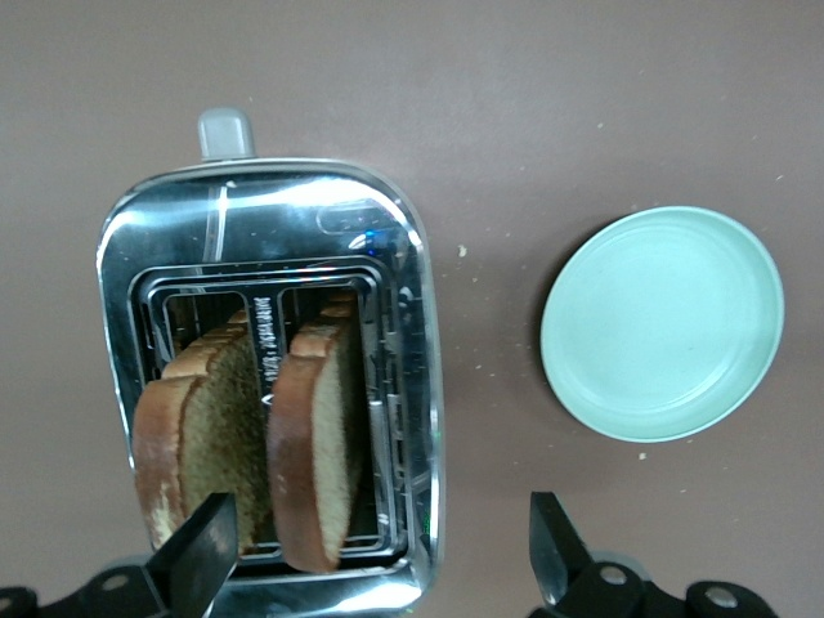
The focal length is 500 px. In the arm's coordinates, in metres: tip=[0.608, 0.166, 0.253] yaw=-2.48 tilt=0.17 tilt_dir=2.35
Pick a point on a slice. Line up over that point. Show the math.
Slice: at (318, 430)
Spot straight below the gripper: (391, 405)
Offset right in the image ~ -0.029 m
Offset up in the image ~ 0.004 m
Image right, in the arm's axes = (cos(yaw), sin(yaw)) = (cos(-2.48), sin(-2.48)) = (-0.789, -0.614)
Image up, in the arm's axes = (-sin(yaw), cos(yaw)) = (0.614, -0.789)
Move = offset right * image right + offset up * image up = -0.029 * (-0.789, -0.614) + 0.004 * (0.614, -0.789) = (0.025, 0.015) m
New position = tip + move = (0.608, 0.166) + (0.025, 0.015) = (0.633, 0.181) m
Distance to move = sqrt(0.025**2 + 0.015**2) = 0.029 m
Lined up before moving (within 0.02 m)? 0.029 >= 0.02, so no
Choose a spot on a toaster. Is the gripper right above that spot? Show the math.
Toaster: at (227, 234)
Spot straight below the gripper: (391, 405)
Offset right in the image ~ -0.068 m
Offset up in the image ~ 0.082 m
Image right, in the arm's axes = (cos(yaw), sin(yaw)) = (cos(-2.48), sin(-2.48)) = (-0.789, -0.614)
Image up, in the arm's axes = (-sin(yaw), cos(yaw)) = (0.614, -0.789)
Move = offset right * image right + offset up * image up = -0.068 * (-0.789, -0.614) + 0.082 * (0.614, -0.789) = (0.104, -0.023) m
New position = tip + move = (0.608, 0.166) + (0.104, -0.023) = (0.712, 0.143) m
Distance to move = sqrt(0.104**2 + (-0.023)**2) = 0.107 m
Lined up (within 0.02 m)? 0.107 >= 0.02, so no
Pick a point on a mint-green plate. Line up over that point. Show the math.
Mint-green plate: at (662, 325)
Spot straight below the gripper: (391, 405)
Offset right in the image ~ 0.223 m
Offset up in the image ~ -0.018 m (measured in the arm's xy plane; from this camera angle, the point appears above the landing spot)
Image right, in the arm's axes = (cos(yaw), sin(yaw)) = (cos(-2.48), sin(-2.48)) = (-0.789, -0.614)
Image up, in the arm's axes = (-sin(yaw), cos(yaw)) = (0.614, -0.789)
Move = offset right * image right + offset up * image up = 0.223 * (-0.789, -0.614) + (-0.018) * (0.614, -0.789) = (-0.187, -0.123) m
New position = tip + move = (0.608, 0.166) + (-0.187, -0.123) = (0.421, 0.043) m
Distance to move = sqrt((-0.187)**2 + (-0.123)**2) = 0.224 m
Lined up before moving (within 0.02 m)? 0.224 >= 0.02, so no
